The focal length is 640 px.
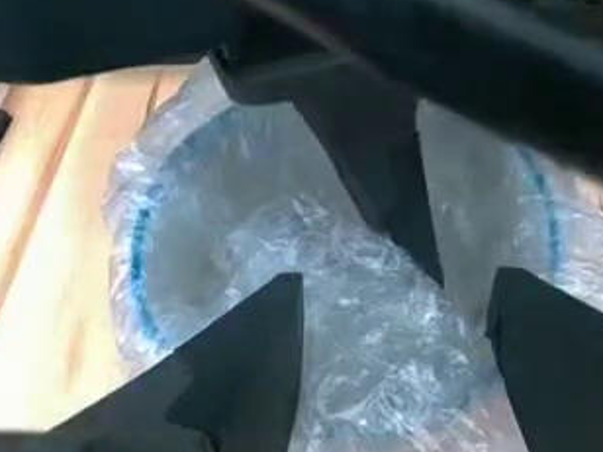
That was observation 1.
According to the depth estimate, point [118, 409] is 6.2 centimeters from the camera.
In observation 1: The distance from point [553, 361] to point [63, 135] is 26.6 centimeters.
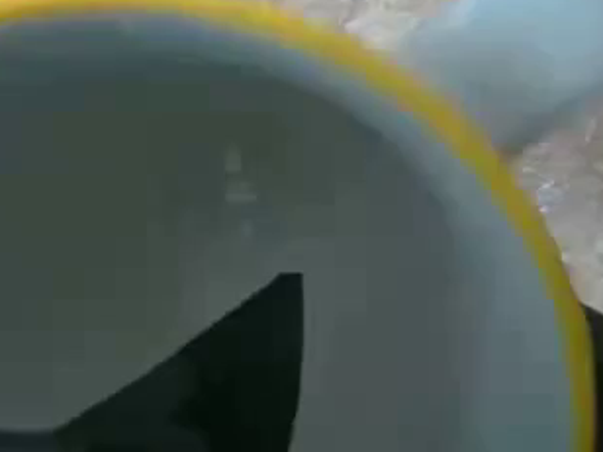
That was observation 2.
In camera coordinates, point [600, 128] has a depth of 16.2 centimeters.
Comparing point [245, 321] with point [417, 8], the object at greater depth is point [417, 8].
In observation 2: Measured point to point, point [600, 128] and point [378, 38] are 6.3 centimeters apart.
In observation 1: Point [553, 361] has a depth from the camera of 8.2 centimeters.
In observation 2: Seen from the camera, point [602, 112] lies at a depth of 16.1 centimeters.
